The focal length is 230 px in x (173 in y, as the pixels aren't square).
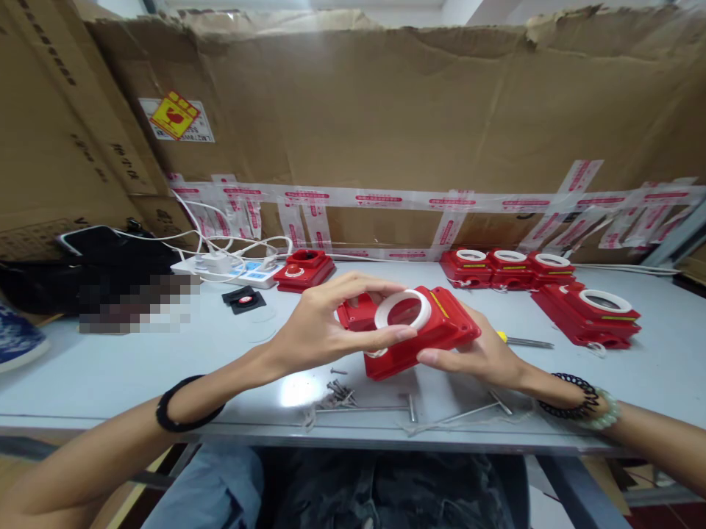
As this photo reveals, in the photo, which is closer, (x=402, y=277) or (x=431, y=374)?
(x=431, y=374)

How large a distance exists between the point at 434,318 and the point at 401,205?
0.32 meters

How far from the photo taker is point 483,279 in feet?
1.37

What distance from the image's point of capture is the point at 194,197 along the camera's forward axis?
1.599 ft

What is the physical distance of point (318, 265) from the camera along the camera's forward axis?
0.45 metres

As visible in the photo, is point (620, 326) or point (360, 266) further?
point (360, 266)

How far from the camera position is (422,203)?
16.12 inches

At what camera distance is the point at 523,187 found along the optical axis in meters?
0.37

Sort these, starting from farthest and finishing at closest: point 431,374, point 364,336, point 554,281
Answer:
point 554,281 > point 431,374 > point 364,336

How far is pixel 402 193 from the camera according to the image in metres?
0.40

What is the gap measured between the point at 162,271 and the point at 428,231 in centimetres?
55.4

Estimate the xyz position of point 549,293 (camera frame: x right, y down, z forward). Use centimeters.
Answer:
(32.0, 6.3, 35.2)

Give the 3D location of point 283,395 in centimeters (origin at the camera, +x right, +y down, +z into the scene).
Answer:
(-7.2, 18.4, 25.6)

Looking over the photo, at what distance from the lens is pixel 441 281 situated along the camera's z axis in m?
0.46

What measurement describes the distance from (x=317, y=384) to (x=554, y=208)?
52.8 centimetres

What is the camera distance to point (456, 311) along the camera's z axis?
0.601ft

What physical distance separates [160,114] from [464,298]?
636mm

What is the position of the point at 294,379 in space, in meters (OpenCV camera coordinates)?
(-0.066, 0.173, 0.274)

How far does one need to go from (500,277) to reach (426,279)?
13.5 centimetres

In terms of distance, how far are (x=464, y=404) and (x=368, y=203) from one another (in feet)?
1.30

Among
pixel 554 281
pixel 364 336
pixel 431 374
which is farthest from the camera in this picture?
pixel 554 281

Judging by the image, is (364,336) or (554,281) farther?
(554,281)

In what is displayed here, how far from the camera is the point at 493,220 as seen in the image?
424 millimetres
